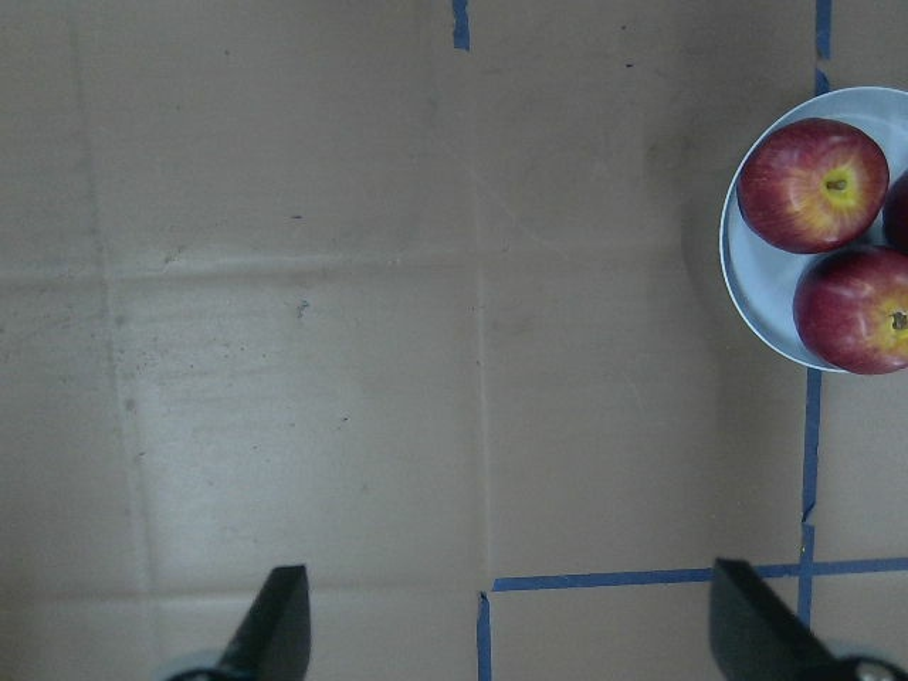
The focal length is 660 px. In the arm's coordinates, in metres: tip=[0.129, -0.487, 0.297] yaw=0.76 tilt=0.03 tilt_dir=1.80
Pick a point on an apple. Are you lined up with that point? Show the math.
Apple: pixel (815, 180)
Where the gripper would land: (471, 392)
Gap right in the image ≈ 0.193 m
Gap up in the image ≈ 0.127 m
Image right, in the arm's axes = (cos(yaw), sin(yaw)) = (cos(0.76), sin(0.76)) = (0.725, 0.689)
Image up, in the arm's axes = (-sin(yaw), cos(yaw)) = (-0.689, 0.725)
Move = gap right * image right + gap up * image up = 0.193 * (0.725, 0.689) + 0.127 * (-0.689, 0.725) = (0.052, 0.225) m
Target = tip + move = (0.129, -0.487) + (0.052, 0.225) = (0.181, -0.262) m
Length of the move = sqrt(0.052^2 + 0.225^2) = 0.231 m
Lined up (within 0.02 m)? 0.231 >= 0.02, so no
